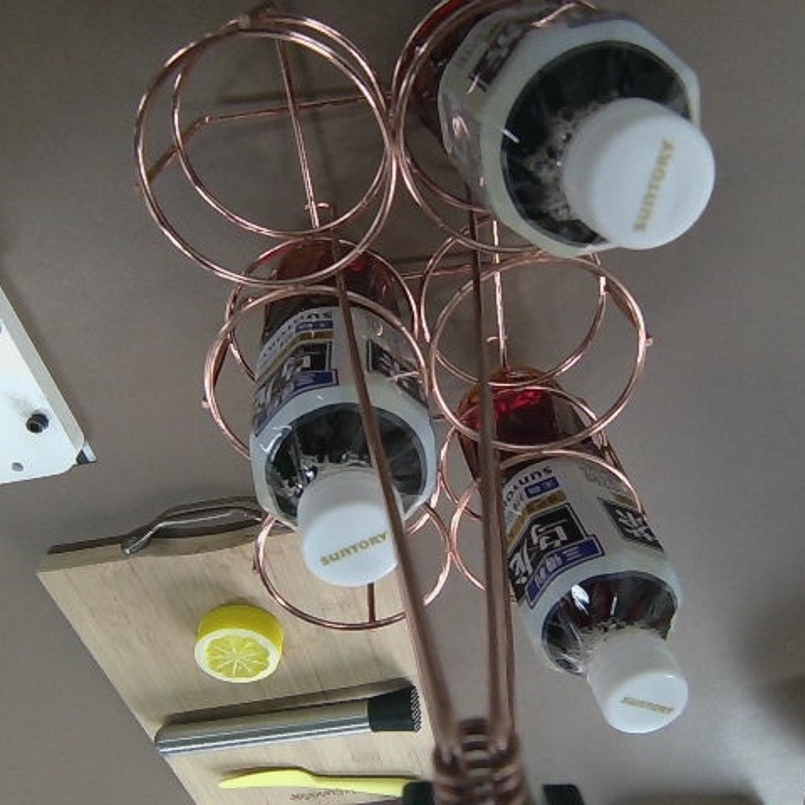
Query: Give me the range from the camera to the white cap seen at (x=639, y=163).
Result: 18.8 cm
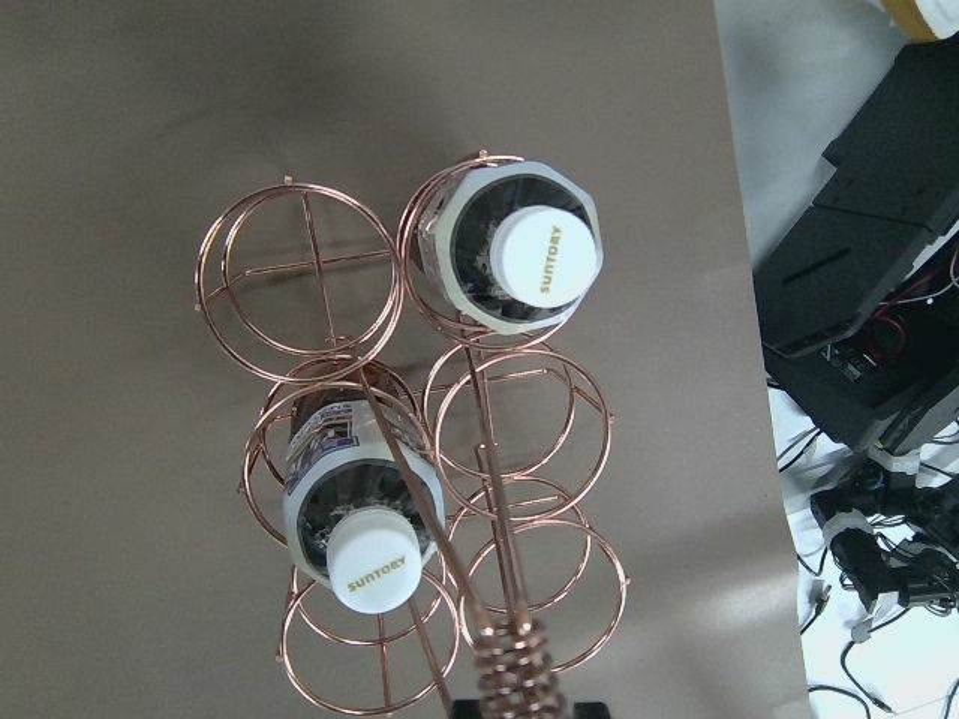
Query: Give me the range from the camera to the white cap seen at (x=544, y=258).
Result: 23.6 cm
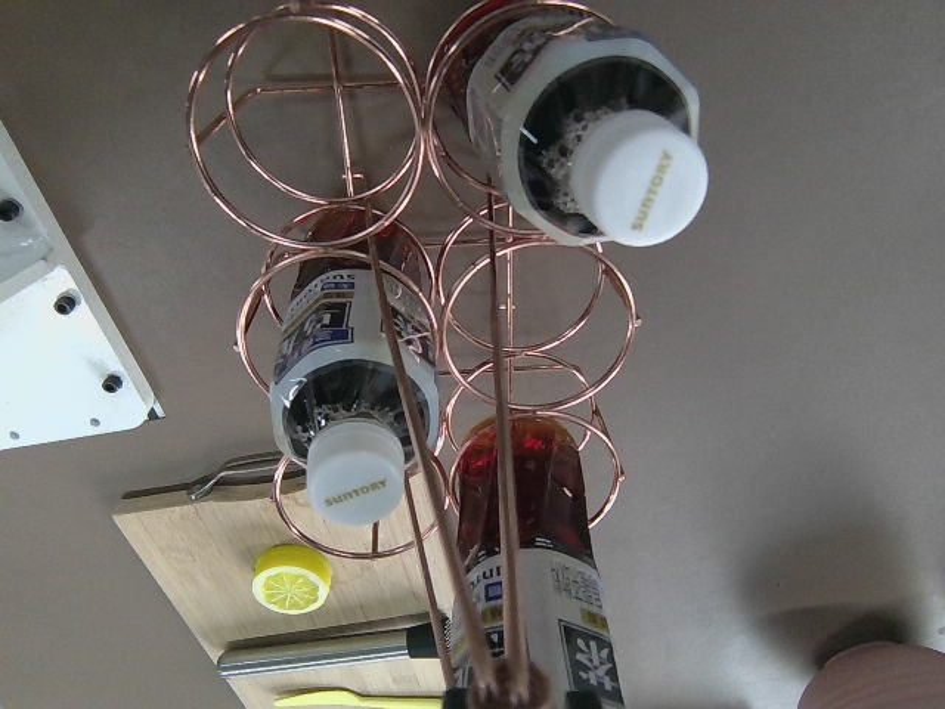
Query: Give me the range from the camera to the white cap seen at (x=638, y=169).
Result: 17.5 cm
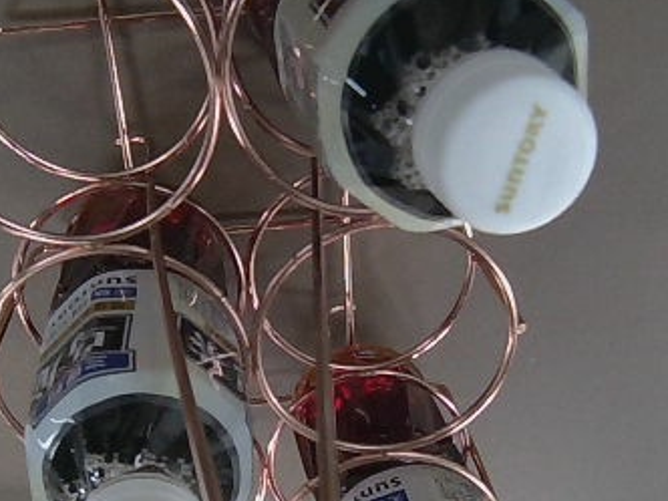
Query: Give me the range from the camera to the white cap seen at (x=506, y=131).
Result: 17.6 cm
